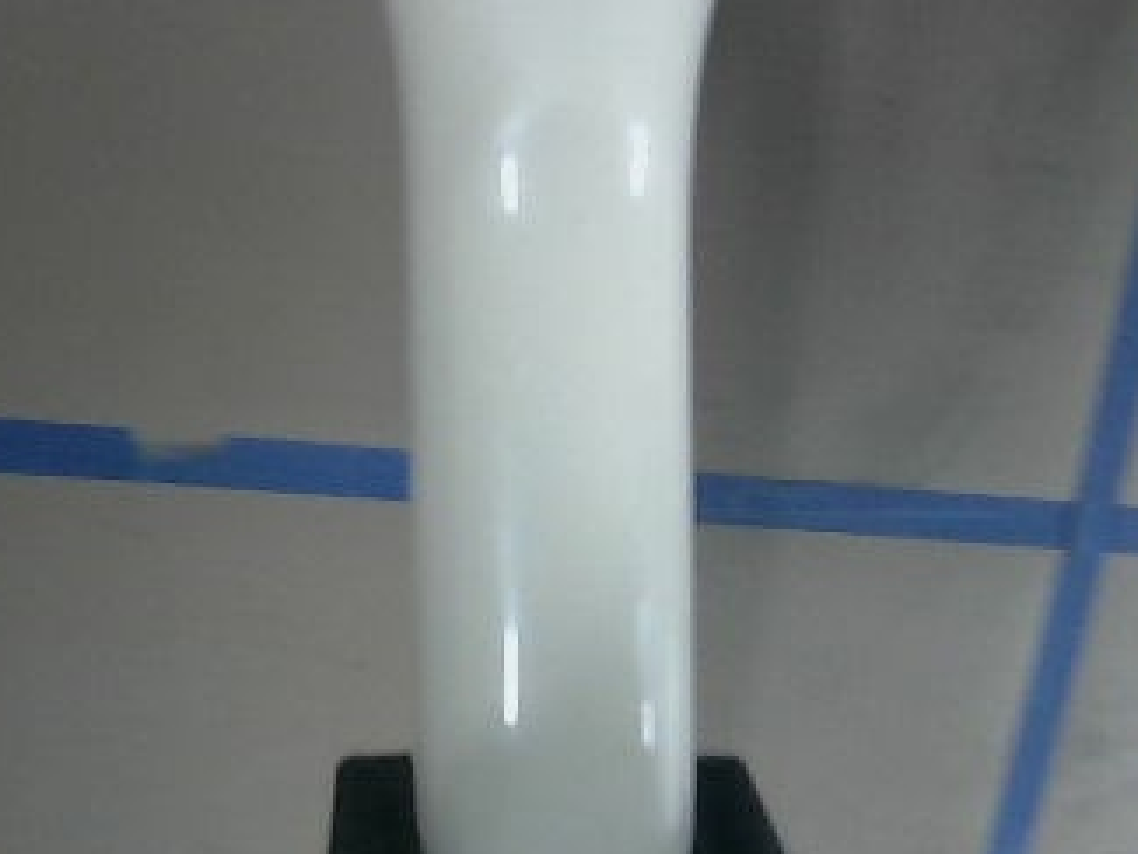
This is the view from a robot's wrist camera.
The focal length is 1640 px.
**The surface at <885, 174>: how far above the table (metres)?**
It's 0.000 meters up.

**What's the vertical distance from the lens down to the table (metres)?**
The camera is at 0.287 meters.

